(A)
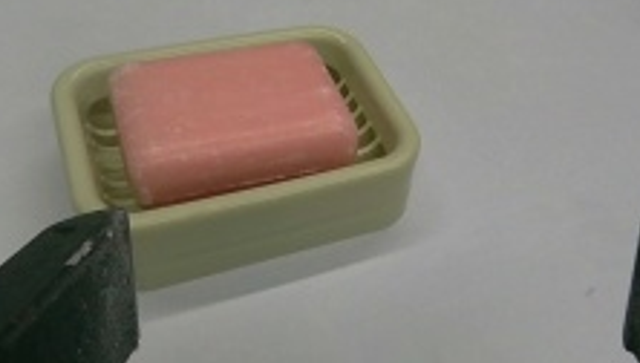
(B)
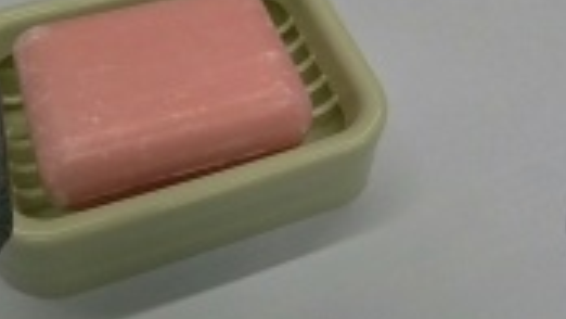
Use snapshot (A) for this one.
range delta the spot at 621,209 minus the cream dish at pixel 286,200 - 5.5 centimeters
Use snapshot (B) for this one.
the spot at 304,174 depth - 20.5 centimeters
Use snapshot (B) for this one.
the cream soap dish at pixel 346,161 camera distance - 21.0 centimeters
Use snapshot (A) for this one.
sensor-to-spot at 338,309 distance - 21.5 centimeters
